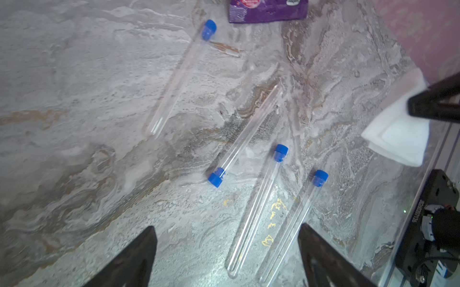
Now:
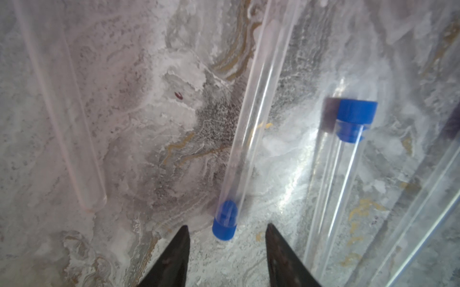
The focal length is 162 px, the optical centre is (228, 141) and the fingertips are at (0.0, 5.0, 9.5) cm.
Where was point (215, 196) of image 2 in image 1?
[214, 165]
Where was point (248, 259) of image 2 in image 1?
[213, 218]
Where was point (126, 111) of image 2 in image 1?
[196, 105]
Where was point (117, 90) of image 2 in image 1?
[198, 96]
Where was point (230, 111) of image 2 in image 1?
[238, 129]
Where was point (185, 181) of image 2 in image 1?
[203, 150]
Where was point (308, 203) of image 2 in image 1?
[255, 190]
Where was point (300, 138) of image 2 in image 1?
[260, 154]
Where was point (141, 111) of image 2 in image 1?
[202, 109]
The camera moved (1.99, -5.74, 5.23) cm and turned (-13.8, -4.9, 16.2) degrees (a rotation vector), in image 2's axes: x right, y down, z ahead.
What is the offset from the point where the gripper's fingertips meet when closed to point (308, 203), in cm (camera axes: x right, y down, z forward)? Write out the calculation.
Same point in image 1: (255, 190)
Lens distortion: small
Corrected for the turn = (255, 190) rotated by (13.8, 4.9, -16.2) degrees = (275, 139)
Disparity in y = 139 - 203 = -64 px
Pixels from centre = 139 - 141 = -2 px
Depth = (focal length * move down - pixels from centre * move ahead) / disparity = (162 * (-5.74) - (-2) * 5.23) / (-64) = (-929.88 - (-10.46)) / (-64) = -919.42 / (-64) = 14.4 cm
Right of the camera ≈ 7.2 cm
Down from the camera ≈ 5.2 cm
Offset = (right, down, depth) - fingertips = (7.2, 5.2, 14.4) - (0.0, 5.0, 9.5) = (7.2, 0.2, 4.9) cm
If I closed now, would that point be between the fingertips? no
